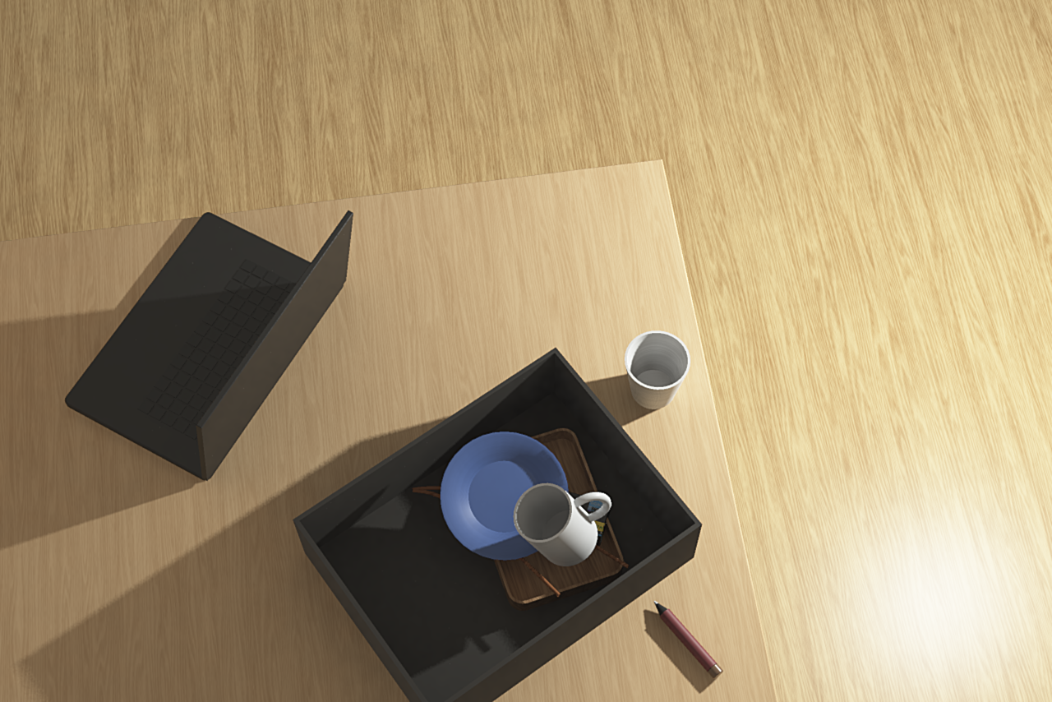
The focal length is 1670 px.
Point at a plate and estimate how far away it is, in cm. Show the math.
Location: (495, 491)
Opposite edges: (470, 549), (530, 438)
Size in pixels = √((530 − 470)² + (549 − 438)²) = 126 px
Real size ≈ 15.9 cm
Distance = focal length × real size / size in pixels = 1670 × 15.9 / 126 = 210.7 cm
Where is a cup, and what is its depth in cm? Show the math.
Location: (656, 367)
Opposite edges: (635, 399), (671, 334)
Size in pixels = √((671 − 635)² + (399 − 334)²) = 74 px
Real size ≈ 9.7 cm
Distance = focal length × real size / size in pixels = 1670 × 9.7 / 74 = 218.9 cm
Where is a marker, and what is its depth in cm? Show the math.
Location: (689, 641)
Opposite edges: (654, 601), (719, 675)
Size in pixels = √((719 − 654)² + (675 − 601)²) = 98 px
Real size ≈ 12.2 cm
Distance = focal length × real size / size in pixels = 1670 × 12.2 / 98 = 207.9 cm
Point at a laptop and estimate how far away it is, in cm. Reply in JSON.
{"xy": [209, 341], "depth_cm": 226.8}
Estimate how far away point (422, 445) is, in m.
2.10
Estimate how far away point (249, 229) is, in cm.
236.2
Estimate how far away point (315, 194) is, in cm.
314.5
